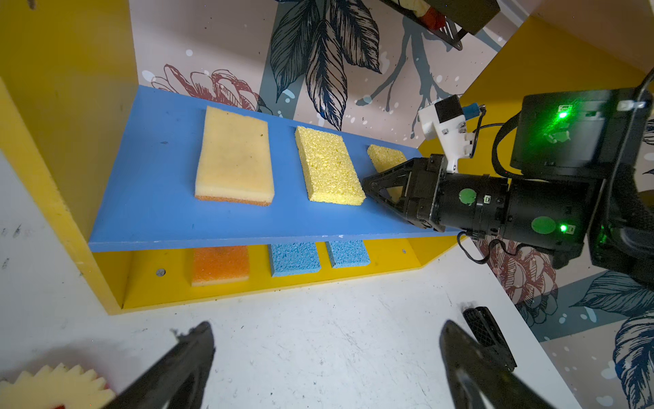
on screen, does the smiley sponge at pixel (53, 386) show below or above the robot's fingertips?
below
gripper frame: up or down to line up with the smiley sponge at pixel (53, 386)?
down
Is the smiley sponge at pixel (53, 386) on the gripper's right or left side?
left
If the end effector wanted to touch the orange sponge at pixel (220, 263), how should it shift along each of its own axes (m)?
0.134 left / 0.116 down / 0.173 forward
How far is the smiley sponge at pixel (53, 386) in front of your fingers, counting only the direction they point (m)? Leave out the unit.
0.043
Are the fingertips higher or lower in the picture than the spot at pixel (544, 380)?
higher
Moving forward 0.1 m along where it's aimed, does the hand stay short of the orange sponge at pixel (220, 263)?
yep
